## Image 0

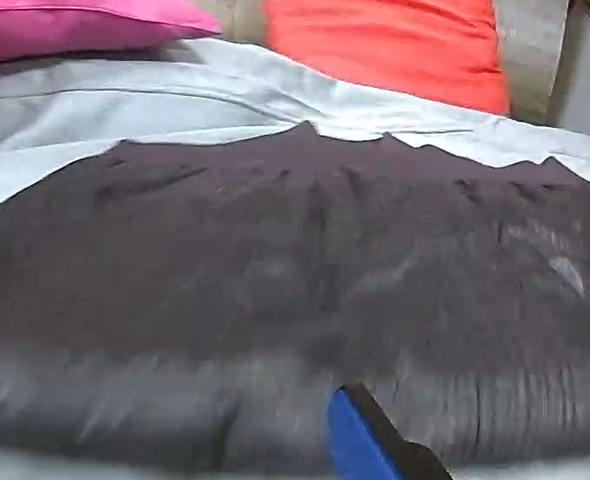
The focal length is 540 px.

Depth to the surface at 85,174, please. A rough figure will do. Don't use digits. Three hundred thirty-two millimetres.
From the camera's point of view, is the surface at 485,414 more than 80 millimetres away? Yes.
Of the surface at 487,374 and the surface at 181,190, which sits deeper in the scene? The surface at 181,190.
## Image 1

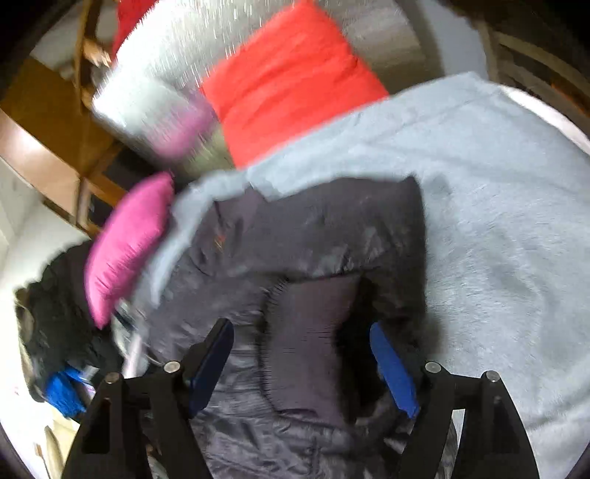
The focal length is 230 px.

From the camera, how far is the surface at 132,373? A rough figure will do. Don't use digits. Four hundred eighty-three millimetres.
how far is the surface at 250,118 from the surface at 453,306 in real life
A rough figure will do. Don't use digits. Five hundred fifty-one millimetres.
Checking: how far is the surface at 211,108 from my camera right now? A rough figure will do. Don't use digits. Five hundred ninety-six millimetres.
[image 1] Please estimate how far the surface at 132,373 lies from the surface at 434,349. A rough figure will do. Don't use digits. Seven hundred fifty-six millimetres.
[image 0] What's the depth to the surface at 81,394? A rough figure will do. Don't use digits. One hundred seventy-seven millimetres.
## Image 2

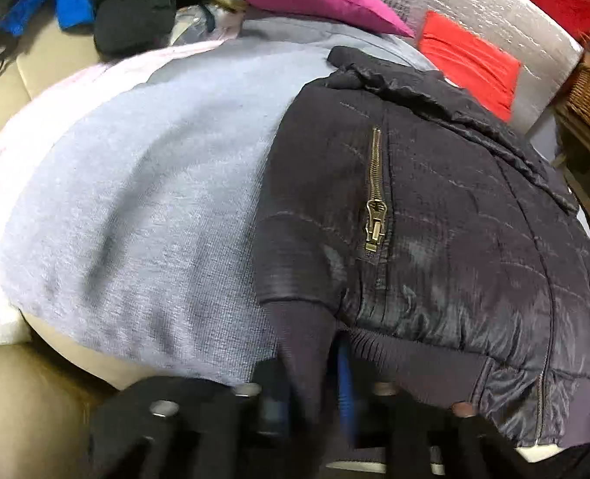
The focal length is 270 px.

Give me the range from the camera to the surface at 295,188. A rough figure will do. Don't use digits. One hundred sixty millimetres.
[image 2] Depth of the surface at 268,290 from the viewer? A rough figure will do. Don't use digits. One hundred seventeen millimetres.
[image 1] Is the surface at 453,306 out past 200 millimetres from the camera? No.
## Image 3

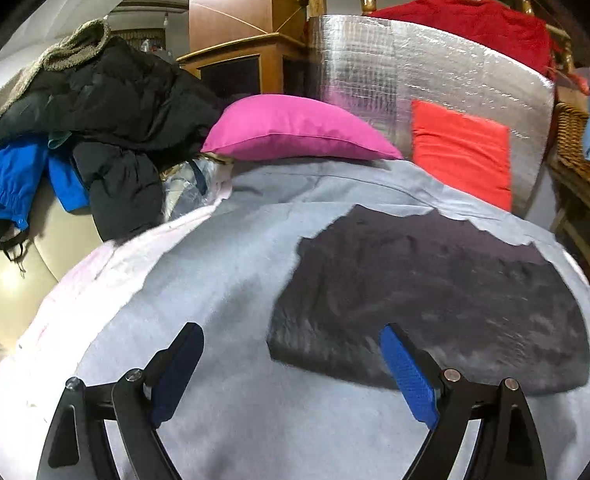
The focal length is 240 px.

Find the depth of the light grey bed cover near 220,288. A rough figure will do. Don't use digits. Three hundred four millimetres.
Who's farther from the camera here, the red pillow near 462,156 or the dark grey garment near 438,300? The red pillow.
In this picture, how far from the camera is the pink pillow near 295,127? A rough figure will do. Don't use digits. Four hundred twenty-three millimetres.
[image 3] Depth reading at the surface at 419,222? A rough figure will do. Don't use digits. Three hundred seventy-four millimetres.
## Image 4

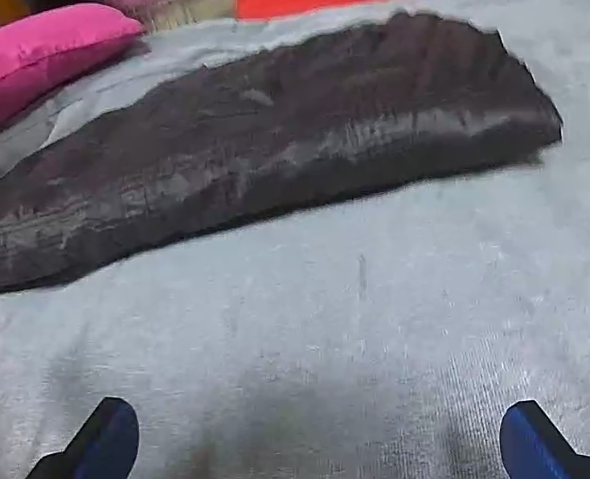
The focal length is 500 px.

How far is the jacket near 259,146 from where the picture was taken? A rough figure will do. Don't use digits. Two hundred ninety-nine millimetres.
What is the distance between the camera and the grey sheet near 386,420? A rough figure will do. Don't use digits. One hundred ninety millimetres.
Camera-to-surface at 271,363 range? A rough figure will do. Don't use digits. Two hundred thirty-three millimetres.
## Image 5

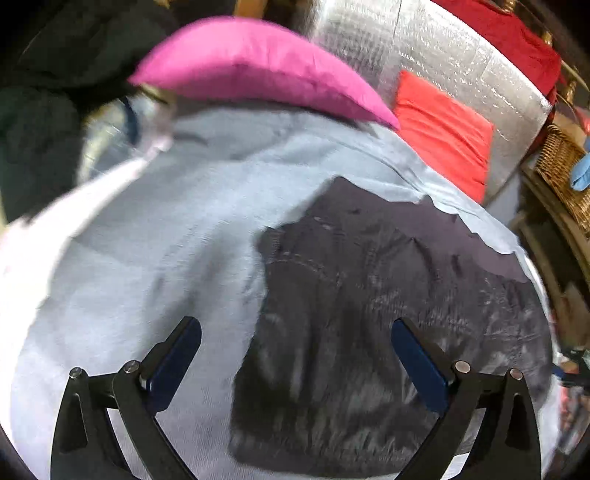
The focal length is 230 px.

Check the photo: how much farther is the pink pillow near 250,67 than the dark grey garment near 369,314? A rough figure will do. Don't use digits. Fifty-six millimetres.
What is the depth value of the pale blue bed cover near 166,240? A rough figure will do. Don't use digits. One hundred ninety-seven millimetres.
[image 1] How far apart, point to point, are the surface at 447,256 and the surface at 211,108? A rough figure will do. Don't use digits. Seven hundred eighty-seven millimetres.
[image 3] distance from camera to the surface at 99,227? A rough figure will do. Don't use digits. Three hundred thirty-nine millimetres.
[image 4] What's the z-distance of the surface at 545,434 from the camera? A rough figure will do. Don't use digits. Ninety millimetres.
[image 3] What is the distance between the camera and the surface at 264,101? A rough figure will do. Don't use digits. Four hundred twenty-nine millimetres.
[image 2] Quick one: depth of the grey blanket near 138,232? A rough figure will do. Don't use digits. One hundred forty-three millimetres.
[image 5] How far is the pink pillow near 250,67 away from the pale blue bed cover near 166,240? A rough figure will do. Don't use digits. Two hundred twenty-two millimetres.
